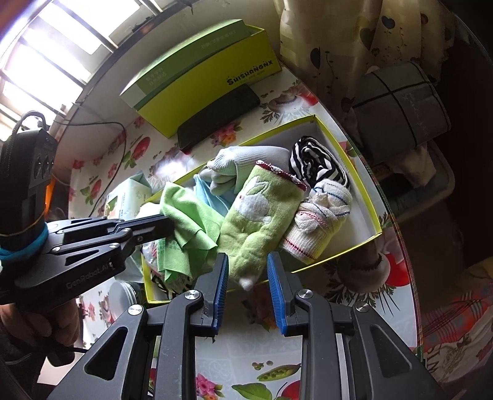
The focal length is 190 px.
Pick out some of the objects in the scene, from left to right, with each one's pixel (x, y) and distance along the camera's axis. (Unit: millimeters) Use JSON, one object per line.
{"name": "blue cloth", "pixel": [222, 204], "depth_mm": 202}
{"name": "black smartphone", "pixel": [242, 99], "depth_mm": 287}
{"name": "shallow yellow-green box", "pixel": [251, 59], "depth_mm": 260}
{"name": "green towel with rabbit", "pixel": [256, 222], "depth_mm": 166}
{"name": "black and white striped cloth", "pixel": [311, 162], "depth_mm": 183}
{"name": "shallow yellow-green box", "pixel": [362, 226], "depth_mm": 167}

